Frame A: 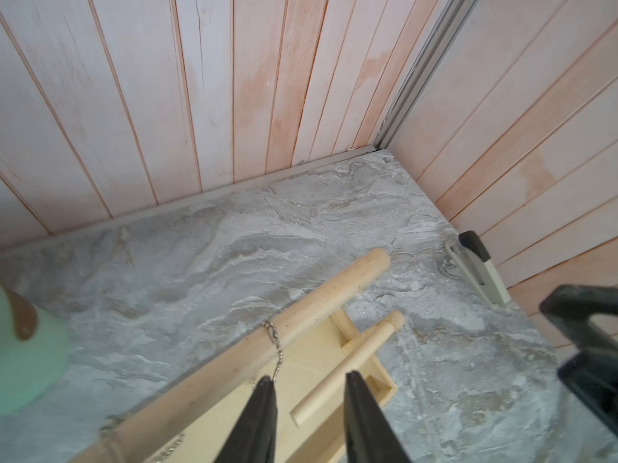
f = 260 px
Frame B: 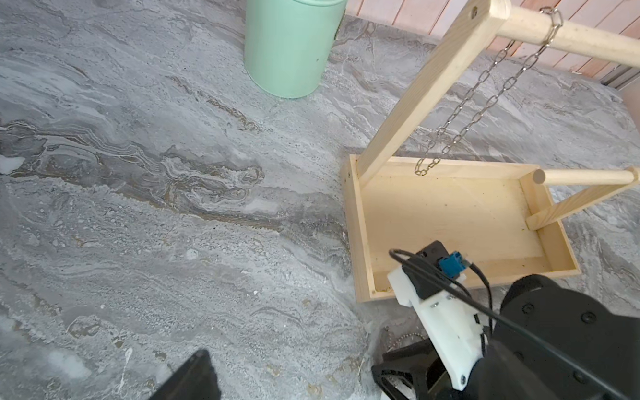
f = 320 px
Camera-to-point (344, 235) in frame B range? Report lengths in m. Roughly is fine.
0.37

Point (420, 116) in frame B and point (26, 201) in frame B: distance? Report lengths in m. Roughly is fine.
0.35

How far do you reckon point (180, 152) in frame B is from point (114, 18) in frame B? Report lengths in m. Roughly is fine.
0.19

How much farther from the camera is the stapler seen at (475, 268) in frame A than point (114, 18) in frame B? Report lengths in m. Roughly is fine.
0.13

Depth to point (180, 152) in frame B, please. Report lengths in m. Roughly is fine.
0.36

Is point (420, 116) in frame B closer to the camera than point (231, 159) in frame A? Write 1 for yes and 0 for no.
1

